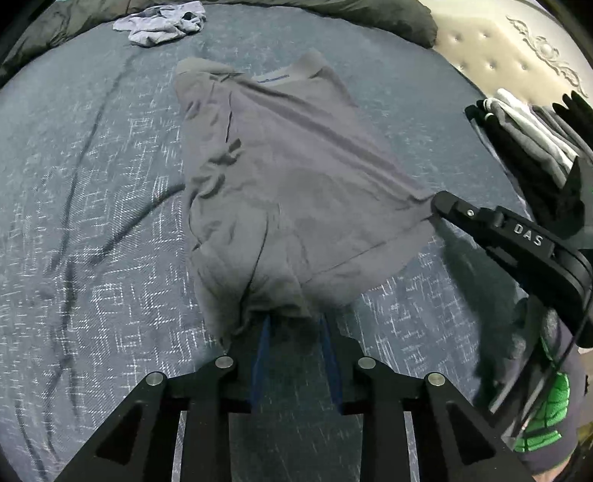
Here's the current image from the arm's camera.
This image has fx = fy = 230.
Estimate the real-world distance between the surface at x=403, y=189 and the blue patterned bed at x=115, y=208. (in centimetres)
24
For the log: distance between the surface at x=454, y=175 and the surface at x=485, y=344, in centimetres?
21
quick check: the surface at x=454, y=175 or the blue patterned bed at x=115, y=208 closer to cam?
blue patterned bed at x=115, y=208
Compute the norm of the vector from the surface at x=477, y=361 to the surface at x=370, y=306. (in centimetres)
14
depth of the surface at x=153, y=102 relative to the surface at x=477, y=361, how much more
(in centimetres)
2
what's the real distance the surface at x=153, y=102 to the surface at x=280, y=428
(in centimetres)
29
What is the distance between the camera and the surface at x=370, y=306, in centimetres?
15
